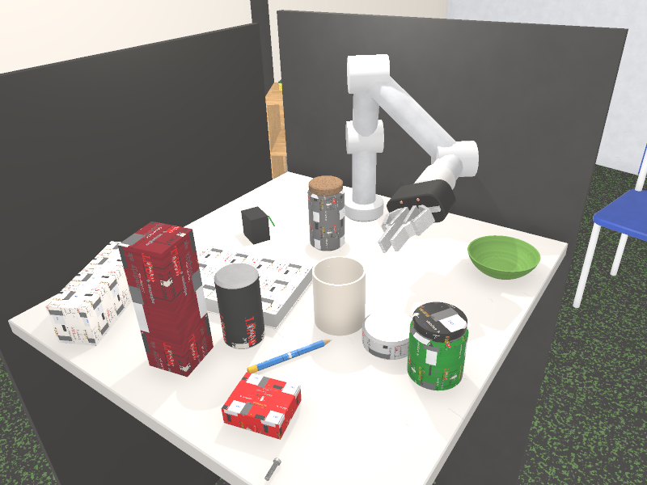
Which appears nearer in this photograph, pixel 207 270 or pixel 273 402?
pixel 273 402

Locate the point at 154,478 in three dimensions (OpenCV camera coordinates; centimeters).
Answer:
(-46.0, 64.0, 142.5)

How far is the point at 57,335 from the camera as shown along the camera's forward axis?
834mm

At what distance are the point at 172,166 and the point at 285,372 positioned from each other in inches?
24.50

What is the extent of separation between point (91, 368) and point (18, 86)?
48.5 centimetres

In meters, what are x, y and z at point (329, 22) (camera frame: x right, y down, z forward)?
(0.014, -0.493, 1.173)

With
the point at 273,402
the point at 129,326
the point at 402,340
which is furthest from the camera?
the point at 129,326

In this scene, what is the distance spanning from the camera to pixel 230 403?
682mm

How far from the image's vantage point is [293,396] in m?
0.690

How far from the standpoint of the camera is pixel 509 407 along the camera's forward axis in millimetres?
1349

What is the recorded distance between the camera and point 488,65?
3.323 feet

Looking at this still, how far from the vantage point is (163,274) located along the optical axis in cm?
67.6

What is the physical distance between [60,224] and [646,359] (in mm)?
2158

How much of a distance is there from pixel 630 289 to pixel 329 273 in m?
2.188

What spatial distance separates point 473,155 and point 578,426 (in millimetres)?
1317

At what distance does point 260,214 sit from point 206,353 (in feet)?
1.199

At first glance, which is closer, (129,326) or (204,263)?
(129,326)

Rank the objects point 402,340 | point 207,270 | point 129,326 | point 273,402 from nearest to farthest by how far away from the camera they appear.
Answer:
point 273,402
point 402,340
point 129,326
point 207,270

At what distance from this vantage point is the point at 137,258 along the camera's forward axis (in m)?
0.680

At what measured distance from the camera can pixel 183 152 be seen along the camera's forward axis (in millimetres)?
1201

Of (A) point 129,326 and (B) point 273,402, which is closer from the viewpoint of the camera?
(B) point 273,402

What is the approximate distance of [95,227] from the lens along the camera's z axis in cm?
106.6

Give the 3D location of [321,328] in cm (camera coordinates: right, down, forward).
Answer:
(-0.3, 13.9, 84.4)
